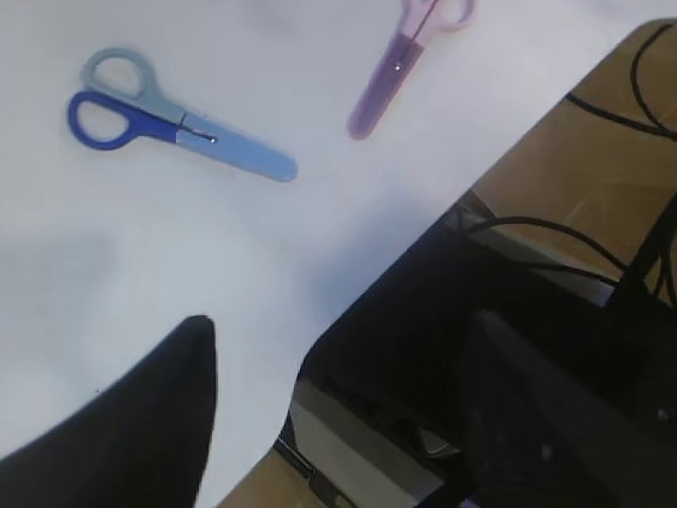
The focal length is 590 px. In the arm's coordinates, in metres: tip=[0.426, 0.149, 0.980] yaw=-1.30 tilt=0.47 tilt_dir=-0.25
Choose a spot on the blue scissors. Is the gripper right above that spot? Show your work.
Blue scissors: at (175, 129)
Where the gripper would land: (240, 270)
Offset right in the picture ≈ -0.037 m
Offset up in the picture ≈ 0.077 m
Picture right, in the arm's axes = (cos(yaw), sin(yaw)) = (cos(-1.30), sin(-1.30)) = (0.267, -0.964)
Picture up, in the arm's axes = (-sin(yaw), cos(yaw)) = (0.964, 0.267)
Move = offset right × picture right + offset up × picture up = -0.037 × (0.267, -0.964) + 0.077 × (0.964, 0.267) = (0.064, 0.056) m
Goal = tip + move = (0.426, 0.149) + (0.064, 0.056) = (0.490, 0.205) m
Length of the move = √(0.064² + 0.056²) = 0.085 m
Lined up (within 0.02 m)? 0.085 ≥ 0.02, so no
